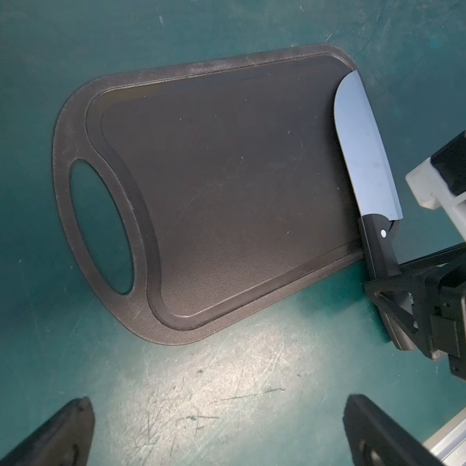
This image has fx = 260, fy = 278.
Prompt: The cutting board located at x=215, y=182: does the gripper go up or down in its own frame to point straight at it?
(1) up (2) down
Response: (1) up

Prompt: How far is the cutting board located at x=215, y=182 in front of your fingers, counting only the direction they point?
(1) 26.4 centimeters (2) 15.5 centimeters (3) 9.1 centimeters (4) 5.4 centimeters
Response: (2) 15.5 centimeters

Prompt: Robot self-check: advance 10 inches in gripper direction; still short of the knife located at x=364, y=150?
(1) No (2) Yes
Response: (1) No

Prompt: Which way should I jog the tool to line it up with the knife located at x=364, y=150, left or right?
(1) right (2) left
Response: (1) right

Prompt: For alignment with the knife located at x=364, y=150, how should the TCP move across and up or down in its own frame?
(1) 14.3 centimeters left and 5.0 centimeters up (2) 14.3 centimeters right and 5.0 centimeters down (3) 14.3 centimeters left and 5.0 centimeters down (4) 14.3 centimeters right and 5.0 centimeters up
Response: (4) 14.3 centimeters right and 5.0 centimeters up

